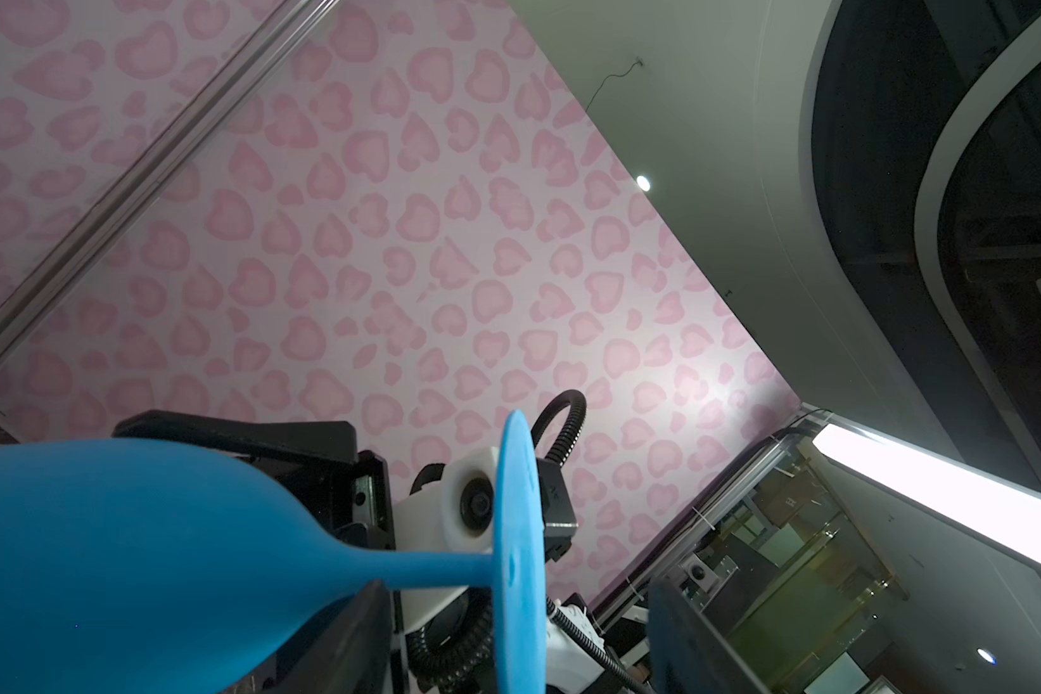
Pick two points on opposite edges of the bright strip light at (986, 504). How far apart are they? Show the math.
Actual span: about 6.8 cm
Opposite edges: (973, 531), (999, 479)
Span in pixels = sqrt((999 - 973)^2 + (531 - 479)^2) = 58 px
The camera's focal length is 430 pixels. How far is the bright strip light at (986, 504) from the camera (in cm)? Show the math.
Distance from the camera = focal length * actual span / span in pixels = 430 * 6.8 / 58 = 50.4 cm
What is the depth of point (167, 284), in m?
0.655
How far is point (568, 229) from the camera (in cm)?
73.0
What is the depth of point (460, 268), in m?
0.715
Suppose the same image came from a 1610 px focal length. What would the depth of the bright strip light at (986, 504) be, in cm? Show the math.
Distance from the camera = focal length * actual span / span in pixels = 1610 * 6.8 / 58 = 188.8 cm
